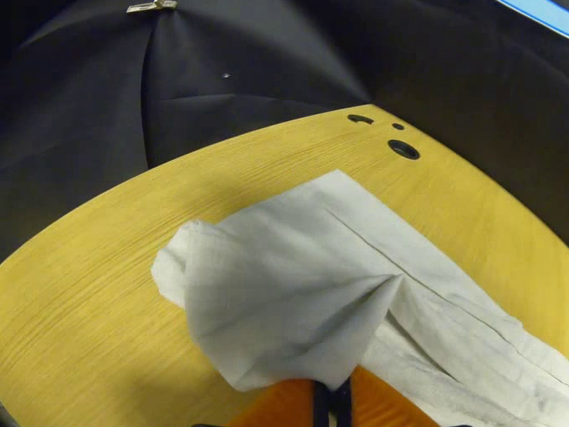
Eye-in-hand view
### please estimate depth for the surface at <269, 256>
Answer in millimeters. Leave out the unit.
180

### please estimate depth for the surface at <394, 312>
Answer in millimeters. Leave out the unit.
161

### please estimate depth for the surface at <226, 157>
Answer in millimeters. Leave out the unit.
263

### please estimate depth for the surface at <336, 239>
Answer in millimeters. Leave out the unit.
205

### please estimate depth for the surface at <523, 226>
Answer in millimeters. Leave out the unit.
296

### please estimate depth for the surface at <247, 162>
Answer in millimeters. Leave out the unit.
263

